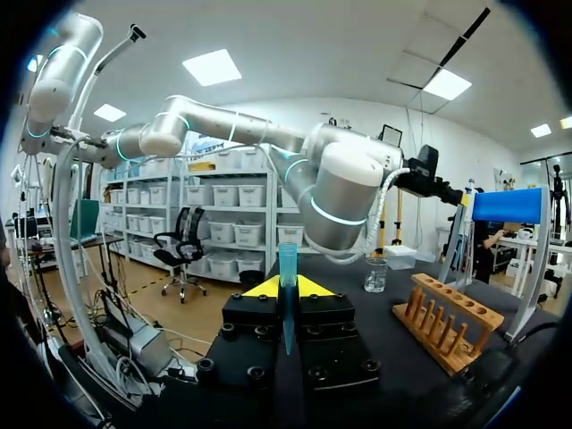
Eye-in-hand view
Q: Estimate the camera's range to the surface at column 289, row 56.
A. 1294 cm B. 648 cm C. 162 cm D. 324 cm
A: C.
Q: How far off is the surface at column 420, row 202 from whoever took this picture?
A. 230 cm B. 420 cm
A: A.
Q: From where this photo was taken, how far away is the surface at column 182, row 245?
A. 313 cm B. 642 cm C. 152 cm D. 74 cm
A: C.
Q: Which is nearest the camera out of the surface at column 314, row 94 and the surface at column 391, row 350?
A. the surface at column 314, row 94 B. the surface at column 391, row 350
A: B.
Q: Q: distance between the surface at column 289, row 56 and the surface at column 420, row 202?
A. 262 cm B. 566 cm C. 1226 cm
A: A.
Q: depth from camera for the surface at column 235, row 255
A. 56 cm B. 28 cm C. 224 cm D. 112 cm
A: C.
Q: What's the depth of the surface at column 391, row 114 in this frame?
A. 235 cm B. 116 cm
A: A.
